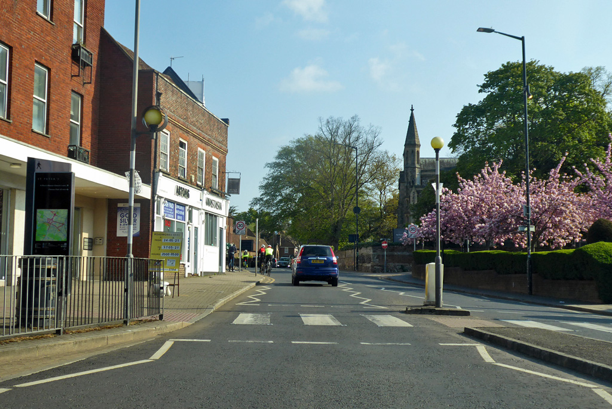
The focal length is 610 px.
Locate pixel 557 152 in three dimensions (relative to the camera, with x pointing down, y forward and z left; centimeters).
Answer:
(-354, 4134, -1702)

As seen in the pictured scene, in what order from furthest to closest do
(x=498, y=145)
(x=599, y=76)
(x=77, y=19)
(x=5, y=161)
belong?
(x=599, y=76) > (x=498, y=145) > (x=77, y=19) > (x=5, y=161)

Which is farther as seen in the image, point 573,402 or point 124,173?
point 124,173

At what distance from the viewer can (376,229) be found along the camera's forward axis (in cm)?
7306

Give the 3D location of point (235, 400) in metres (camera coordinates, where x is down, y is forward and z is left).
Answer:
(1.76, 5.47, 0.63)

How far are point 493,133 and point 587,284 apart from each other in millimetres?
25033

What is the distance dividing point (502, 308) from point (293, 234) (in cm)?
5050

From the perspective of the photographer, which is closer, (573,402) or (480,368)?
(573,402)

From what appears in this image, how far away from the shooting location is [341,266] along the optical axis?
68.8m

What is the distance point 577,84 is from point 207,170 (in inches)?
1046

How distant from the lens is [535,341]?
9289 millimetres

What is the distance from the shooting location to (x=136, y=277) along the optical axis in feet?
36.0

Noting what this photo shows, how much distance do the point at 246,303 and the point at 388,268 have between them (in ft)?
122

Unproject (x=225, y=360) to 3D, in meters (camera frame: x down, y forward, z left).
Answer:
(1.98, 7.75, 1.03)

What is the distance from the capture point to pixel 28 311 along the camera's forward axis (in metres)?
8.23

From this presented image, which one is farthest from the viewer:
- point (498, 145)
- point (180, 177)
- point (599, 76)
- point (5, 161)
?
point (599, 76)

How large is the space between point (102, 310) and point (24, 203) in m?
10.5

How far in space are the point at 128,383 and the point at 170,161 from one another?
2241 centimetres

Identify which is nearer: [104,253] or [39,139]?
[39,139]

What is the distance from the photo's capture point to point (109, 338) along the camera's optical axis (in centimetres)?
921

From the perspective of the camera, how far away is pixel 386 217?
74375mm

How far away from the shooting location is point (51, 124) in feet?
64.3

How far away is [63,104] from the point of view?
20422mm
